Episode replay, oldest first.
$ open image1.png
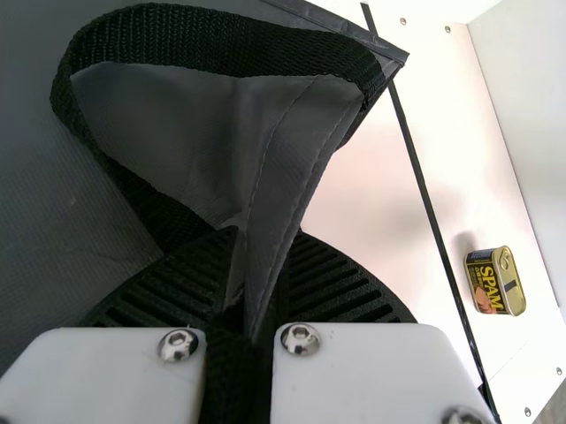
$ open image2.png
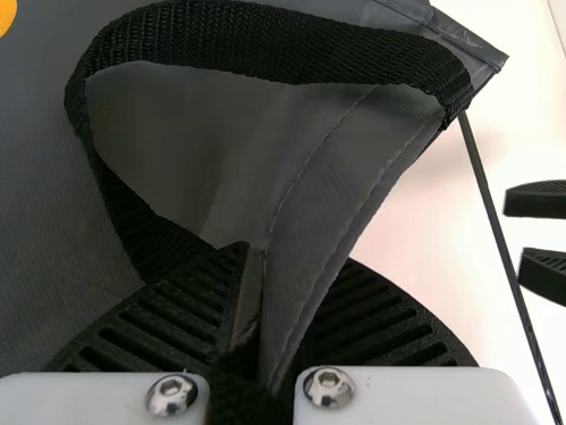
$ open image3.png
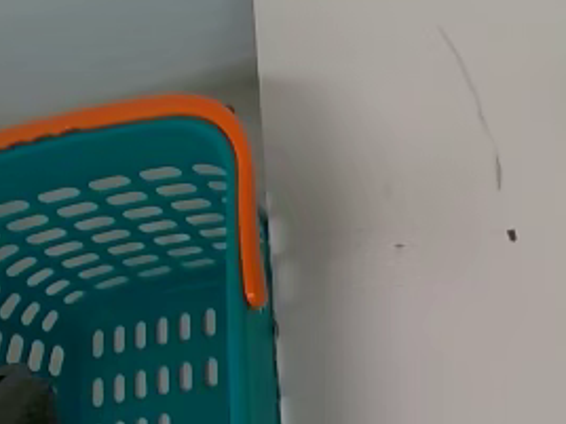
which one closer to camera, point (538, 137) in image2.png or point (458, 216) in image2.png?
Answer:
point (458, 216) in image2.png
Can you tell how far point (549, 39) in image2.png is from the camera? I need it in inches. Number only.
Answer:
25.5
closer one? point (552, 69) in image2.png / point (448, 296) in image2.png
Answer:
point (448, 296) in image2.png
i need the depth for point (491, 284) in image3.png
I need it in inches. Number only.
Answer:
15.5
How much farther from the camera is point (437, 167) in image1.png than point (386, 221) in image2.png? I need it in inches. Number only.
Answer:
4.9
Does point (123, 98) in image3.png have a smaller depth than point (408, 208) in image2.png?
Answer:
No
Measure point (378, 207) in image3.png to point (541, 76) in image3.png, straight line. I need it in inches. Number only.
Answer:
4.3
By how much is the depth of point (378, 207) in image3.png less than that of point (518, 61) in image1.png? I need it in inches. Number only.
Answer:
8.0
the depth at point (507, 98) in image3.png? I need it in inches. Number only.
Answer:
16.9
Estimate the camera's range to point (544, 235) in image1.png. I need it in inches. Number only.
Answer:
26.0
